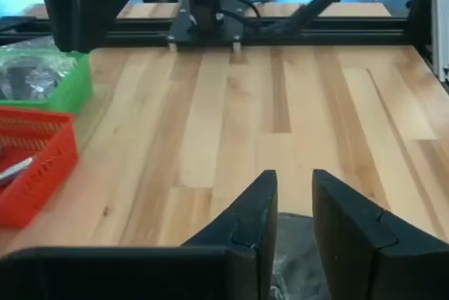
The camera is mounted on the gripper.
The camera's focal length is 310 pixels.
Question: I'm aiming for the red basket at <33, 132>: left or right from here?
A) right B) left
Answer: B) left

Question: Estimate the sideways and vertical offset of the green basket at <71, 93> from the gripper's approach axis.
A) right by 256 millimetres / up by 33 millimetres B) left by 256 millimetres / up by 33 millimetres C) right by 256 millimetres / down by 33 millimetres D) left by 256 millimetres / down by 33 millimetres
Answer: D) left by 256 millimetres / down by 33 millimetres

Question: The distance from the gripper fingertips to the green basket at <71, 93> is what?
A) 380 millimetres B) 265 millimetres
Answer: A) 380 millimetres

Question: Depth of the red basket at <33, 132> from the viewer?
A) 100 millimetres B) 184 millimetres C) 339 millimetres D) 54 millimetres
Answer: C) 339 millimetres

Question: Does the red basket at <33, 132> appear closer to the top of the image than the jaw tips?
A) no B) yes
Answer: B) yes

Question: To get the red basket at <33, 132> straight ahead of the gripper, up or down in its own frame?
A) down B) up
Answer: A) down

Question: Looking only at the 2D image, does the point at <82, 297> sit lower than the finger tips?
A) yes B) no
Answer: A) yes

